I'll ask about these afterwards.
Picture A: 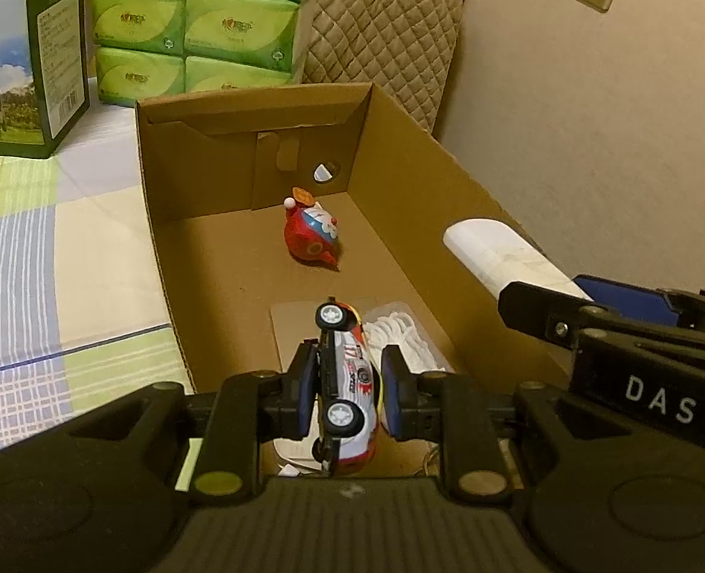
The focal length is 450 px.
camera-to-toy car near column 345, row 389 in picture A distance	0.131 meters.
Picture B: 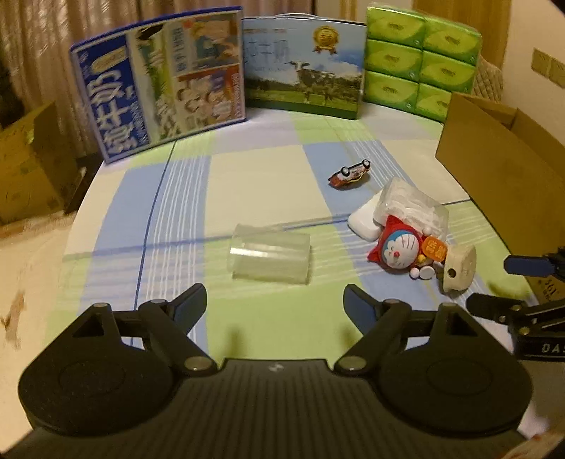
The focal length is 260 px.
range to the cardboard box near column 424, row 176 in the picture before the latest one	0.347 meters.
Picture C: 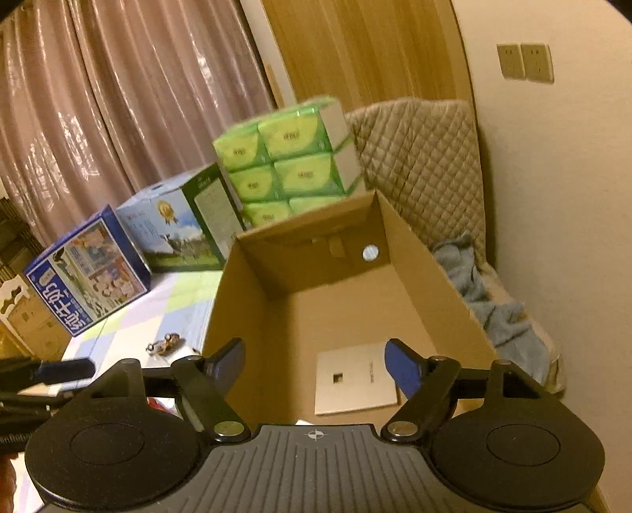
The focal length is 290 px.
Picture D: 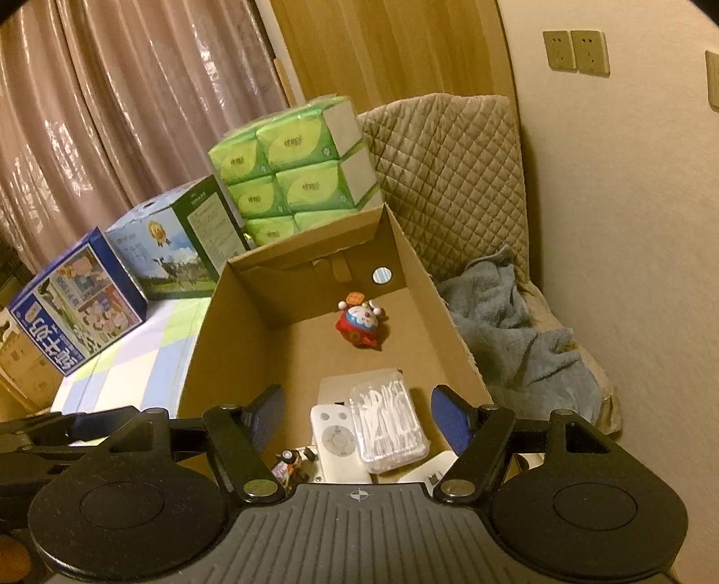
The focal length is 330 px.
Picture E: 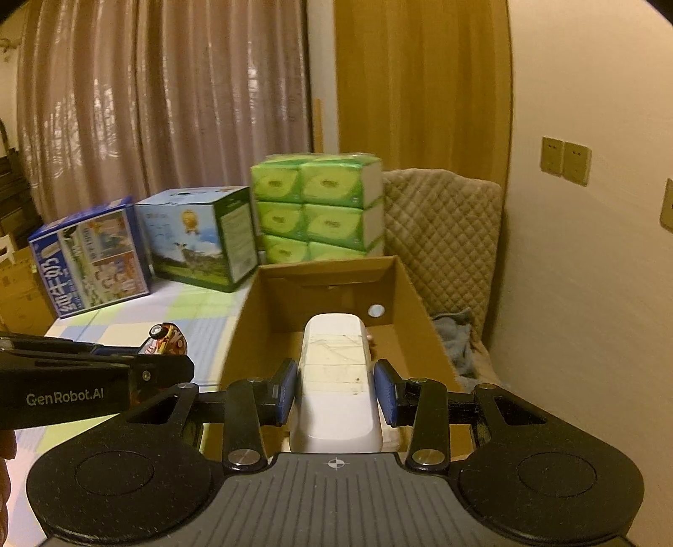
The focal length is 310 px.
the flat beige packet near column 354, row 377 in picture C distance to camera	0.311 meters.
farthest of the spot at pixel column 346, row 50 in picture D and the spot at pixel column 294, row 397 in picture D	The spot at pixel column 346, row 50 in picture D.
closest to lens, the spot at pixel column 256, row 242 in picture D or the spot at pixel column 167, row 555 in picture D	The spot at pixel column 167, row 555 in picture D.
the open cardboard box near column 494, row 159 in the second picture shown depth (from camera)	0.254 meters.
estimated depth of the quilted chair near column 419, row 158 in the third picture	0.667 meters.
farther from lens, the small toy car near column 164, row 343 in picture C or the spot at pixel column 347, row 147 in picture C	The spot at pixel column 347, row 147 in picture C.
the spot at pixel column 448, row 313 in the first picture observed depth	0.365 meters.
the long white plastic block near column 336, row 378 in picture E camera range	0.133 meters.
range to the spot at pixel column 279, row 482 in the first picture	0.063 meters.
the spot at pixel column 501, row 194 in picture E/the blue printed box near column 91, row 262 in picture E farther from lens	The spot at pixel column 501, row 194 in picture E.
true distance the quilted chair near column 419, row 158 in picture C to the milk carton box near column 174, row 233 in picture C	0.601 meters.
